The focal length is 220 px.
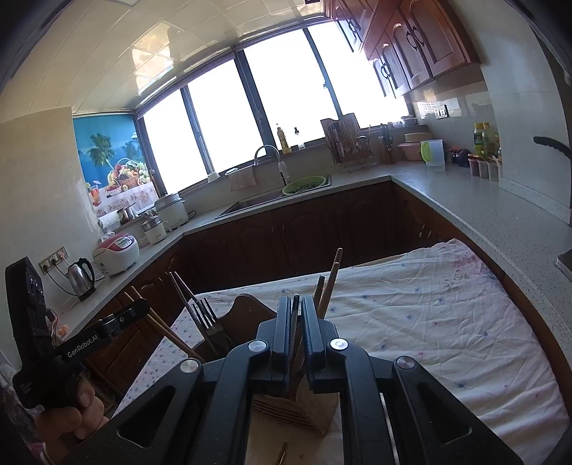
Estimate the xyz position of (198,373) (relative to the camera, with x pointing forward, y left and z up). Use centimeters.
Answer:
(6.1, 3.1, -4.3)

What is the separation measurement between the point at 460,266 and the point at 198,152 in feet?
7.45

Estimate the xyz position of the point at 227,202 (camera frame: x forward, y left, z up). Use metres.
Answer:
(1.931, 0.578, 0.388)

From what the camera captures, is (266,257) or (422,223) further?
(266,257)

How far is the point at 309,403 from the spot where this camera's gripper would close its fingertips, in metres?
0.12

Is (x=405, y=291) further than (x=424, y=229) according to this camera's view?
No

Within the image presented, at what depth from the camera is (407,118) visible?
1.40m

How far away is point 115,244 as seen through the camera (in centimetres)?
100.3

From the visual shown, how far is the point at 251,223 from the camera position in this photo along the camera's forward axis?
136.5 cm

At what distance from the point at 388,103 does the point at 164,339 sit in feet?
6.92

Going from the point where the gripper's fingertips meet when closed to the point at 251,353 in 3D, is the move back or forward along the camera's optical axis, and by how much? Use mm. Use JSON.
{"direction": "back", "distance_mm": 56}

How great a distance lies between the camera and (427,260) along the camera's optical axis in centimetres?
43.1

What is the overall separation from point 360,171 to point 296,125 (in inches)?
29.84

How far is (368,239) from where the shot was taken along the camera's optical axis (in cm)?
127.7

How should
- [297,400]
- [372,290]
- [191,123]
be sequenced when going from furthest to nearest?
1. [191,123]
2. [372,290]
3. [297,400]

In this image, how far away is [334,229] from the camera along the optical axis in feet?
4.24

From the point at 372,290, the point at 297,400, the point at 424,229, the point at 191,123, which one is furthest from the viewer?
the point at 191,123

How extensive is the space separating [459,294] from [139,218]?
2.15 meters

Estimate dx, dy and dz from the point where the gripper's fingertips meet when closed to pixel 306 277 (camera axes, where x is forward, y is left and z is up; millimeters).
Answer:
(416, -40, -43)

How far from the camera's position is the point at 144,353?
0.92m

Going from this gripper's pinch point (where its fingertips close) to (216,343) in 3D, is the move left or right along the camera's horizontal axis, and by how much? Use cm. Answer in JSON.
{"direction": "left", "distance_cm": 9.2}

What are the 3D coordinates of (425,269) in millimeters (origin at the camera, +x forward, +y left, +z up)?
(409, -290, -52)

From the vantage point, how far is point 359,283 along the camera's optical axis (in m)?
0.46

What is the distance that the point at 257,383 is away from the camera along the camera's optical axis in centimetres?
6.6

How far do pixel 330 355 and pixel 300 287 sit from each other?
446 mm

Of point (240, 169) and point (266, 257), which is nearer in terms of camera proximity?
point (266, 257)

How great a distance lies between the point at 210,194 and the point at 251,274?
0.93m
